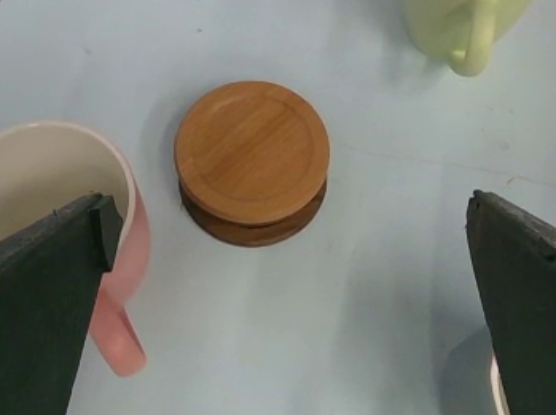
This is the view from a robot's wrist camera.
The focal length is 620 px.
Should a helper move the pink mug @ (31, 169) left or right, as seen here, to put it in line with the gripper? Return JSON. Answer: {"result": "right"}
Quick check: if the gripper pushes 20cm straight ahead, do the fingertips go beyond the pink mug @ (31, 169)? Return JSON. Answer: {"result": true}
